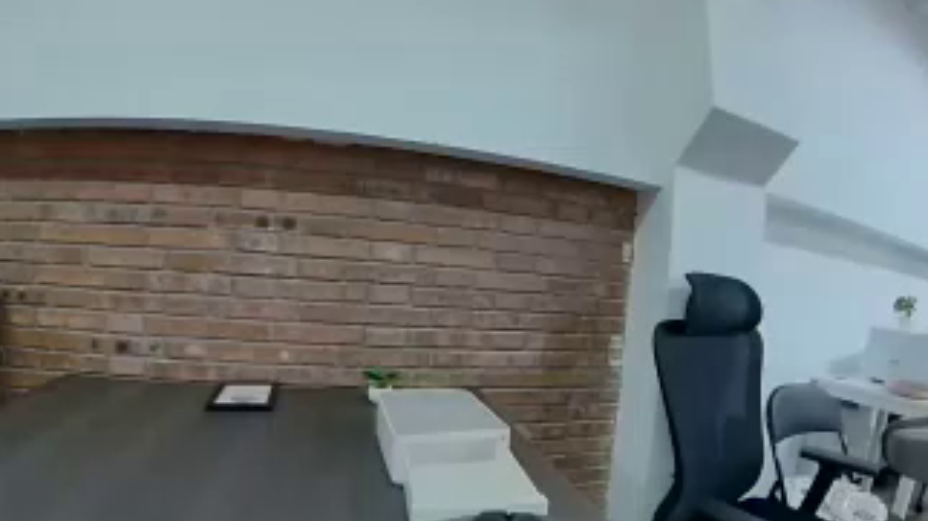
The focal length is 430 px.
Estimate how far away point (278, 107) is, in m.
0.913
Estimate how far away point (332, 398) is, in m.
1.060
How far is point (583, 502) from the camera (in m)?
0.661
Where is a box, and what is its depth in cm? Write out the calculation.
Pixel: (453, 447)
Endpoints: (385, 459), (511, 444)
Size in pixels = sqrt((511 - 385)**2 + (459 - 444)**2) = 127 px
True size ~ 21.0 cm
Depth = focal length * true size / size in pixels = 430 * 21.0 / 127 = 71.1 cm
